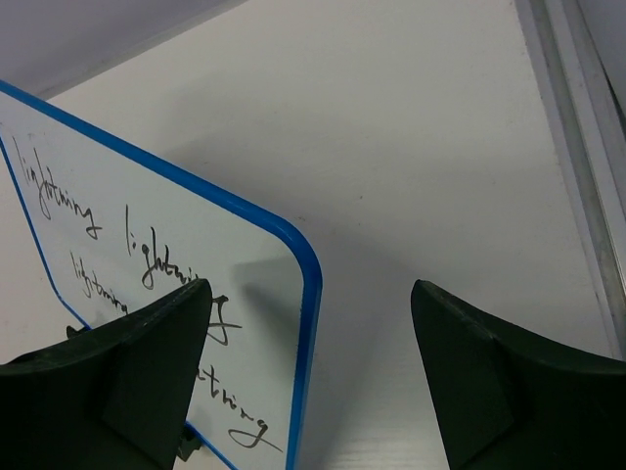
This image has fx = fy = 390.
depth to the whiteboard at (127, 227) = 8.1 in
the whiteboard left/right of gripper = left
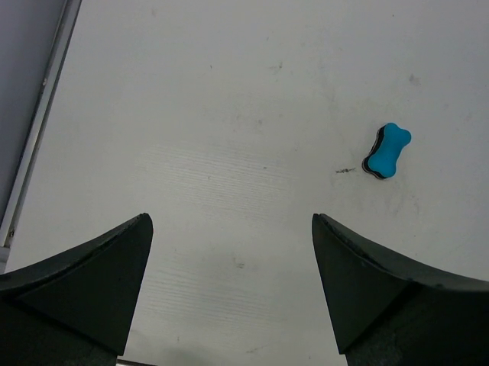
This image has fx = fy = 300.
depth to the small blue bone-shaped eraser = 15.2 in
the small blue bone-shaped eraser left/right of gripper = right
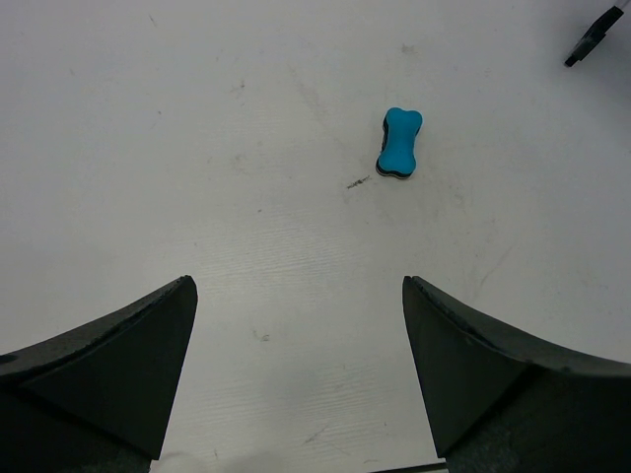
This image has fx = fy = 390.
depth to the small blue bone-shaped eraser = 15.8 in
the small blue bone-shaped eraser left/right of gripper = right
